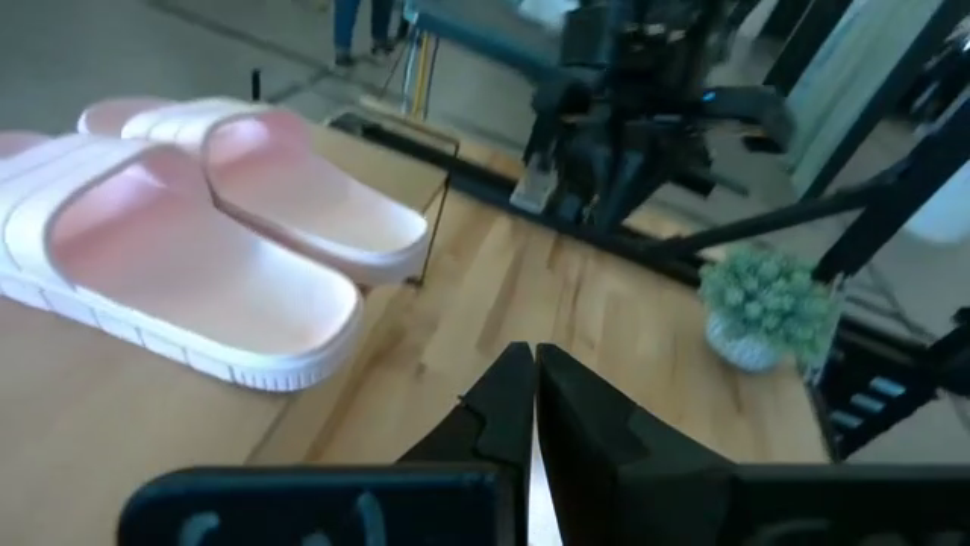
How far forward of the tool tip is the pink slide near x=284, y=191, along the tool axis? 23.2 centimeters.
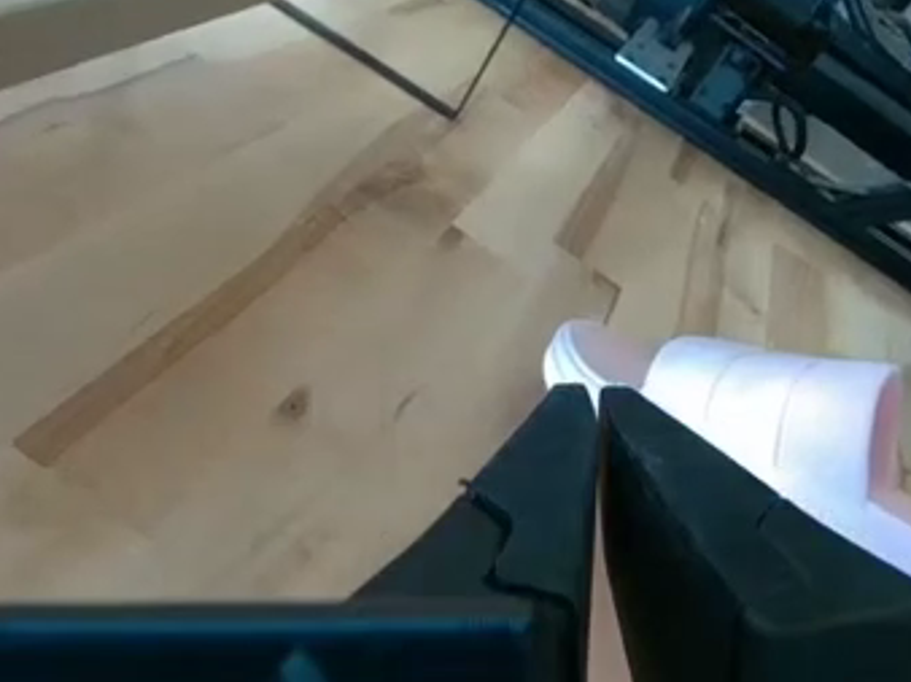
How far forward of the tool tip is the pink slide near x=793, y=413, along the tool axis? 13.1 centimeters.
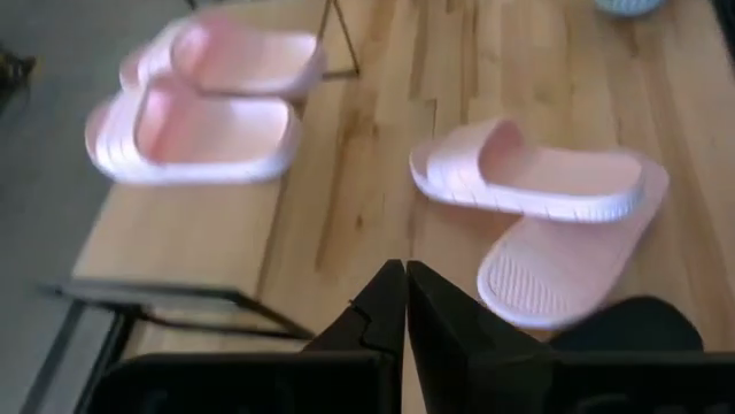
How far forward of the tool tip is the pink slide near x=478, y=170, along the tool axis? 25.6 centimeters.
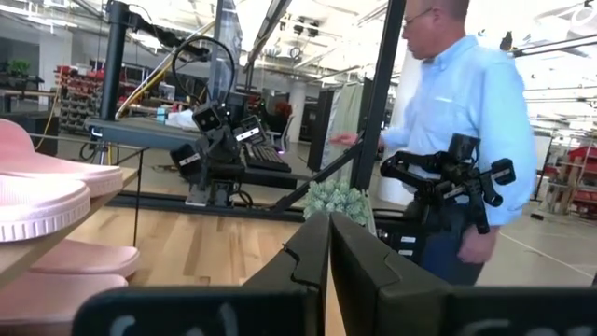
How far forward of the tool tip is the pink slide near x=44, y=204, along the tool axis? 10.8 centimeters.
